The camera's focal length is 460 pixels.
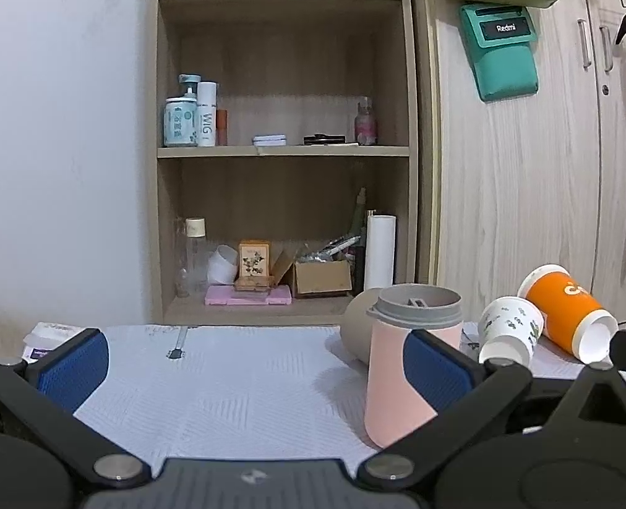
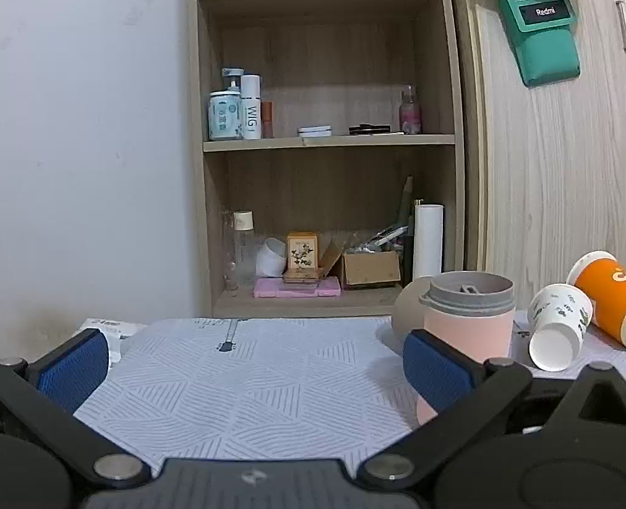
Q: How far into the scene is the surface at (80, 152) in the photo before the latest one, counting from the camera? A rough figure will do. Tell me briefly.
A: Estimated at 105 centimetres.
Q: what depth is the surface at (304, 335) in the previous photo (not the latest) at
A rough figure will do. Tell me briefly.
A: Somewhere near 52 centimetres.
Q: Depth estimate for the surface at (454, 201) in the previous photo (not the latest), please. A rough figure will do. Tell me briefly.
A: Estimated at 76 centimetres.
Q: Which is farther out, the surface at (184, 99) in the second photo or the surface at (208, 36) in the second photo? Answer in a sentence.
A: The surface at (184, 99) in the second photo is the farther one.
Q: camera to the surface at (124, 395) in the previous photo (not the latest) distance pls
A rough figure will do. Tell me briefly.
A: About 35 centimetres.
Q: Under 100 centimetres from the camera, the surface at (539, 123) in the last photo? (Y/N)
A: Y
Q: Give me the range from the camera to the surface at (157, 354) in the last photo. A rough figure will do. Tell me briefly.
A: Estimated at 43 centimetres.
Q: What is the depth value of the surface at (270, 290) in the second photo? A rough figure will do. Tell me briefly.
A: Estimated at 91 centimetres.
